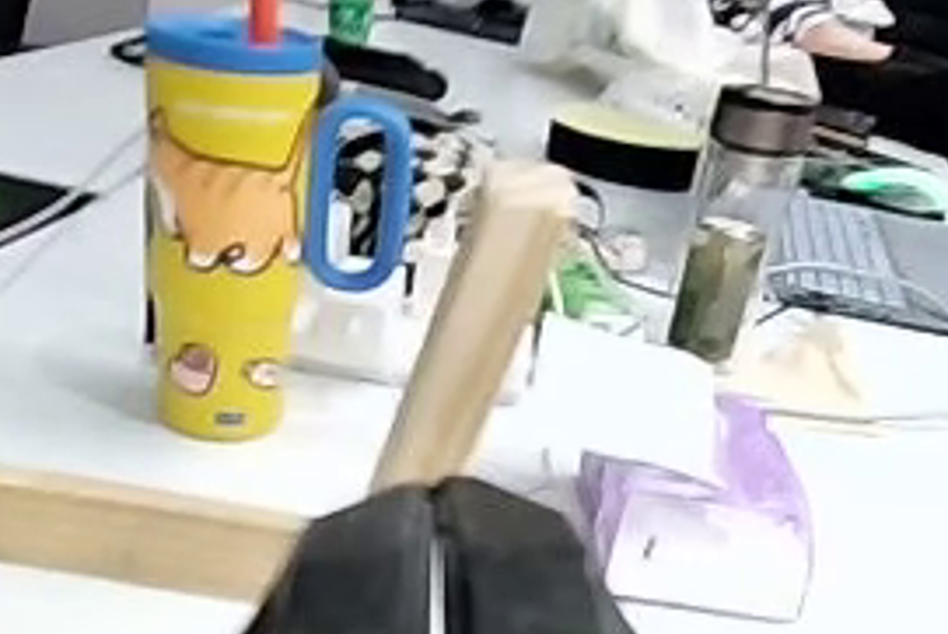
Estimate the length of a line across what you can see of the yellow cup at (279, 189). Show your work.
Physical size ≈ 19.9 cm
Opposite edges: (279, 43), (279, 422)
Apparent size = 422 − 43 = 379 px
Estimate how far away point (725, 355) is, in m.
0.73
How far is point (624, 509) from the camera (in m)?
0.47
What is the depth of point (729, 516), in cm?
47.0
